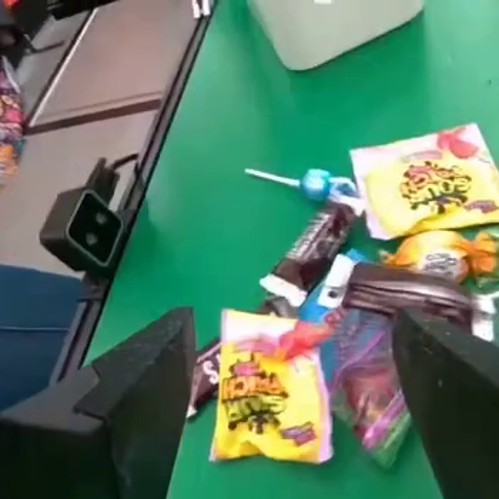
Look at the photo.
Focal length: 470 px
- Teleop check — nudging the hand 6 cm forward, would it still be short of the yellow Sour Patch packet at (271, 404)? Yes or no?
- Yes.
